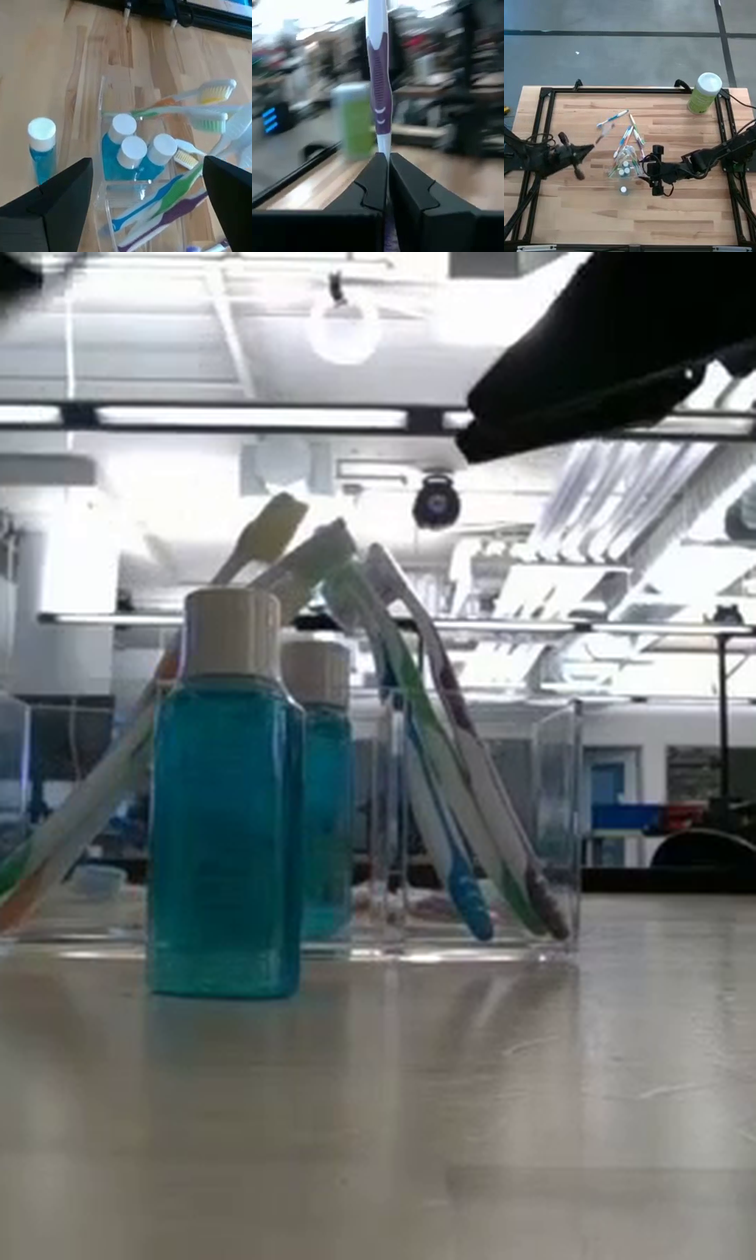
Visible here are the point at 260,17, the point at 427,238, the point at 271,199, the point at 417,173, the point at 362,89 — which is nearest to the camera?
the point at 427,238

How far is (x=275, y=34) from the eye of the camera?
3.502m

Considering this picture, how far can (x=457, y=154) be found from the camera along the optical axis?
25.99 inches

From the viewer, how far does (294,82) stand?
12.215 ft

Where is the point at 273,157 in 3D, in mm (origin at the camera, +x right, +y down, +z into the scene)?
(-1187, 363, 2511)

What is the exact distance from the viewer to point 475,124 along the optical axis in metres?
0.309

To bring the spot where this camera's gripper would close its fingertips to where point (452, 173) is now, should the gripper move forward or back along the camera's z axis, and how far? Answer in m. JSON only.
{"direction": "forward", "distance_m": 0.463}

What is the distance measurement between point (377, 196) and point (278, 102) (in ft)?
11.026

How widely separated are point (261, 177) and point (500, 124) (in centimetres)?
229.9

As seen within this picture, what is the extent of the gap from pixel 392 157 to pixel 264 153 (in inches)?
113.43

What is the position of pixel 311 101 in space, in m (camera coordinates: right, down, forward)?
(-1.218, -0.451, 4.058)

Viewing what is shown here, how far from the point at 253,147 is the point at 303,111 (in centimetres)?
116.2

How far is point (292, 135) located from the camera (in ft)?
10.124

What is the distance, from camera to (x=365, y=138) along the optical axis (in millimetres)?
650

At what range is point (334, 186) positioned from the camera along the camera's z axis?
0.549 m

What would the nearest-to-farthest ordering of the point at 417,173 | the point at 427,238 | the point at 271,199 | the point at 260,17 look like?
the point at 427,238, the point at 417,173, the point at 271,199, the point at 260,17

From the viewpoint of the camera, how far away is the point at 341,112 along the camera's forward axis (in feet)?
2.042

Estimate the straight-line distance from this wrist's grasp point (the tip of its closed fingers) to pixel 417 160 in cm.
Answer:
55.1

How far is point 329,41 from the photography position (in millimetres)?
3948

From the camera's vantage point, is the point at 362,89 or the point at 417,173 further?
the point at 362,89

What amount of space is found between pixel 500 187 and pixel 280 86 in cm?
359.1

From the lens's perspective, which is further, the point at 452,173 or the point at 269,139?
the point at 269,139

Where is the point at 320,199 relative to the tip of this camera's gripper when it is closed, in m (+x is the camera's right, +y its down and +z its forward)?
(-0.136, 0.147, 0.399)

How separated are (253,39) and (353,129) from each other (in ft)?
11.687

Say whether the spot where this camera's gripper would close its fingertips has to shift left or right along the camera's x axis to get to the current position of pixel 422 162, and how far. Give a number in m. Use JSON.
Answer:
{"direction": "right", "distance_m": 0.118}

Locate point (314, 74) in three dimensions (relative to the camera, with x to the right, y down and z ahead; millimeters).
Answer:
(-1154, -947, 4058)

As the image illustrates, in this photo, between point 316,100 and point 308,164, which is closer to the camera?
point 308,164
